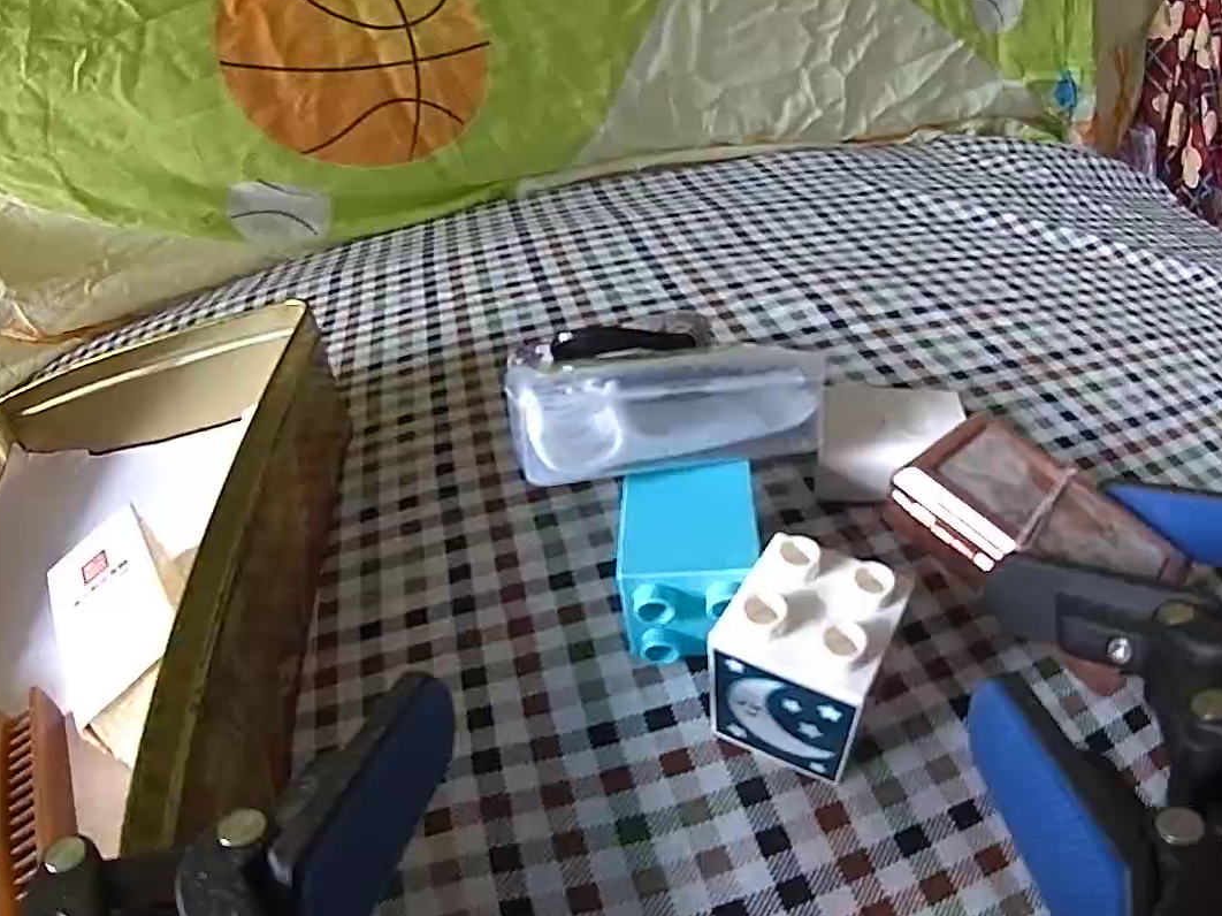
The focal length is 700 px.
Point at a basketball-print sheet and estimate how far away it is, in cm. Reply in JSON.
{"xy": [361, 48], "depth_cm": 29.3}
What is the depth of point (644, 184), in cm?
42.5
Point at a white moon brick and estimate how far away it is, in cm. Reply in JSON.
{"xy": [804, 658], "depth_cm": 12.2}
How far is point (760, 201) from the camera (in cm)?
39.2
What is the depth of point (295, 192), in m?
0.335
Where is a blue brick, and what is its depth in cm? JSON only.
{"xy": [684, 549], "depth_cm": 15.3}
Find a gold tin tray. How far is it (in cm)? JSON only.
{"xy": [258, 463], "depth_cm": 15.7}
